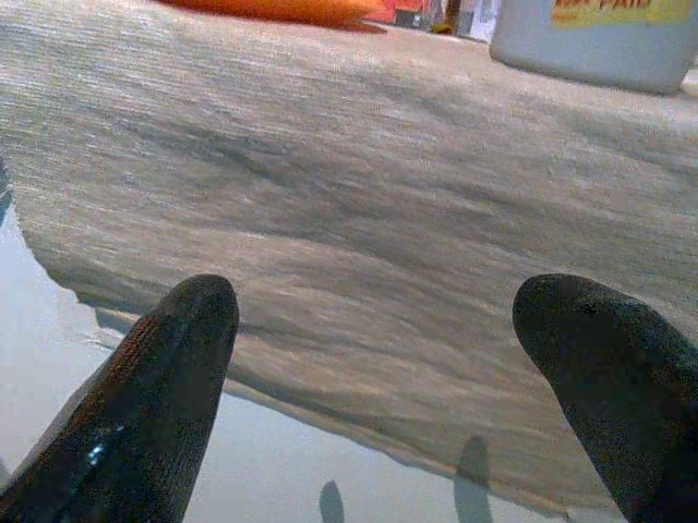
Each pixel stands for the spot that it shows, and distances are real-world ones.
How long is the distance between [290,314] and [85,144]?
103mm

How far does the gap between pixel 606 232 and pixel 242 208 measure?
0.400 feet

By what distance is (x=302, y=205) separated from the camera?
0.160 m

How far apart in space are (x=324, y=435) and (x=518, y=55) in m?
0.209

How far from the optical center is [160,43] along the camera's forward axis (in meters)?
0.143

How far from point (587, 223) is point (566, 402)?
0.064 m

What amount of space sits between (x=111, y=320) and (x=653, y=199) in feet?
0.803

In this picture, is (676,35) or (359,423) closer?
(676,35)

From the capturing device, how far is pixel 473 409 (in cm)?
19.0

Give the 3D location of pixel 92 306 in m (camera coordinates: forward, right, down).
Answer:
(0.232, -0.134, 0.025)

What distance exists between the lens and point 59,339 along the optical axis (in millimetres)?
284

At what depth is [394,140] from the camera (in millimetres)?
136

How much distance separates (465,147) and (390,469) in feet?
0.615

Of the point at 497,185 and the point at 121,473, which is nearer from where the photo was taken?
the point at 121,473

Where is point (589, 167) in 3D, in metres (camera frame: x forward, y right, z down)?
(0.123, 0.066, -0.025)

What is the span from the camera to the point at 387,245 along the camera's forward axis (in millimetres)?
158

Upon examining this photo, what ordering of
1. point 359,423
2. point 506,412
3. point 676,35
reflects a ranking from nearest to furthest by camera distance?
point 676,35
point 506,412
point 359,423

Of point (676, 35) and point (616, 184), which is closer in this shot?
point (616, 184)

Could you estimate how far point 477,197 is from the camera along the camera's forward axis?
137 millimetres

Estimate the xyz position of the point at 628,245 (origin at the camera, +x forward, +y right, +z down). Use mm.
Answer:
(130, 81, -4)

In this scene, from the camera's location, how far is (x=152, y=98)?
0.152 m

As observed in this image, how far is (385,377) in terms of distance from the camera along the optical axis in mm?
197

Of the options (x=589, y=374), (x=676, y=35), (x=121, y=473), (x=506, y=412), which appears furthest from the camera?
(x=506, y=412)
